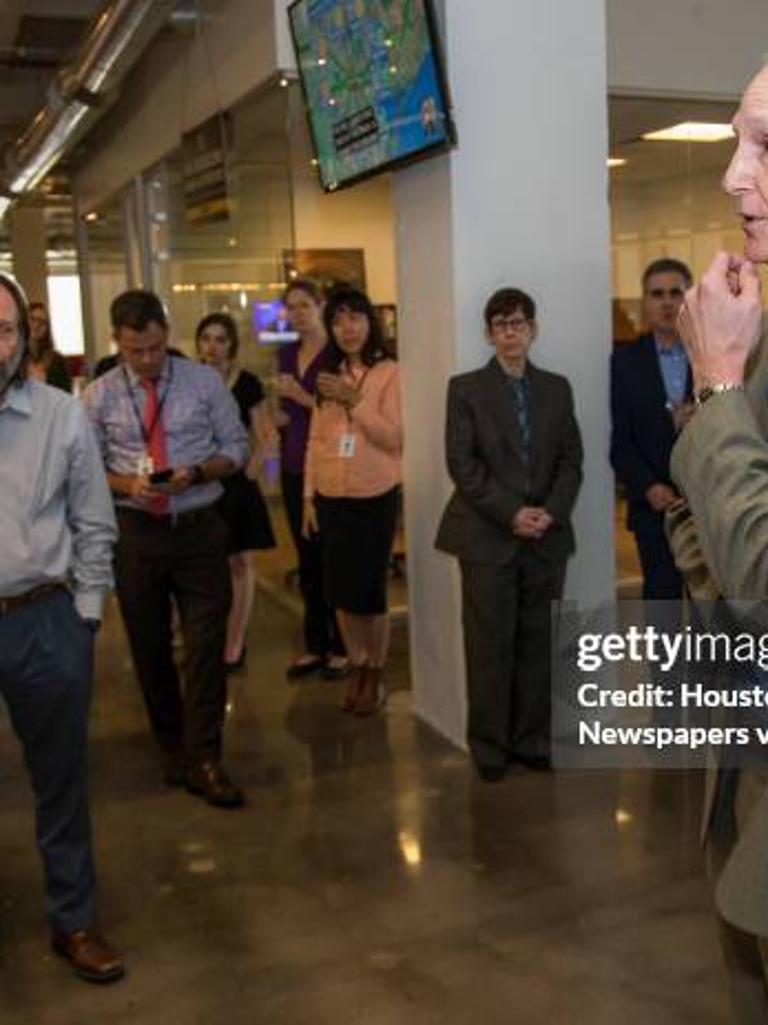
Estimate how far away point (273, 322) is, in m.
7.336
